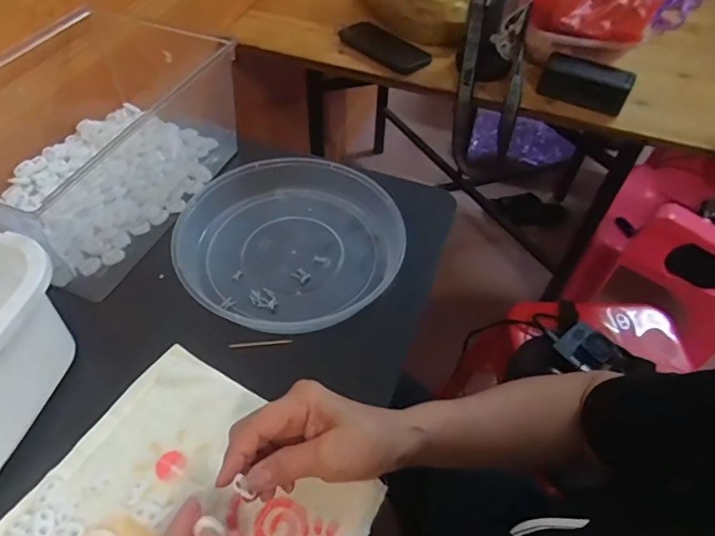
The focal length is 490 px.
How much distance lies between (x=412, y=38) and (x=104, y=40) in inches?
20.31

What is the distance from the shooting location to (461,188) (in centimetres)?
154.0

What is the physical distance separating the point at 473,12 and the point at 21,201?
2.157ft

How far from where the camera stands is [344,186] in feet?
1.94

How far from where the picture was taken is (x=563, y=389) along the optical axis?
43.2cm

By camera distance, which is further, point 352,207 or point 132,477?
point 352,207

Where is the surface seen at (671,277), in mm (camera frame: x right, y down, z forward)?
(726, 21, 1141)

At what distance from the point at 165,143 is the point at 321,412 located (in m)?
0.45

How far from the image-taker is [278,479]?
0.33 m

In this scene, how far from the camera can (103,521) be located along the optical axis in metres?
0.37

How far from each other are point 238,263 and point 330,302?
4.45 inches

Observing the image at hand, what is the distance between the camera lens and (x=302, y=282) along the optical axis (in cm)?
52.2

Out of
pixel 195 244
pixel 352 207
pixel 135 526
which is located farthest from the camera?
pixel 352 207

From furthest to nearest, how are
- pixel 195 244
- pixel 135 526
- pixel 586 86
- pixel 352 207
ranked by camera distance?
pixel 586 86, pixel 352 207, pixel 195 244, pixel 135 526

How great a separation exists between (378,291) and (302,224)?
135 millimetres

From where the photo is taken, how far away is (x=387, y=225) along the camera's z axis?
55.5cm

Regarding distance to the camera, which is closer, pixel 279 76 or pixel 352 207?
pixel 352 207

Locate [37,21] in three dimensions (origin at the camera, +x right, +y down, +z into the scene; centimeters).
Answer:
(-37.1, -28.6, 57.3)

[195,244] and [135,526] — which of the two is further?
[195,244]

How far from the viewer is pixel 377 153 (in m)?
1.96

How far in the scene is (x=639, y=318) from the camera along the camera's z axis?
86.9 centimetres

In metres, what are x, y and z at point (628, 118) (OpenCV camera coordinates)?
(0.412, -0.228, 0.751)

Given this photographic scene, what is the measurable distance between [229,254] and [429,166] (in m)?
1.44
